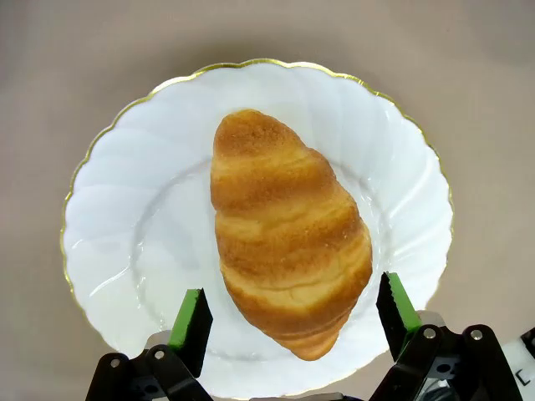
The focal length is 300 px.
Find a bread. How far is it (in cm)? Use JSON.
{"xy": [284, 242], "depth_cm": 11.0}
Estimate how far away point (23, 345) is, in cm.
18.3
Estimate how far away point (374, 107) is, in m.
0.123
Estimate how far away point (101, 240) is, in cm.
13.7
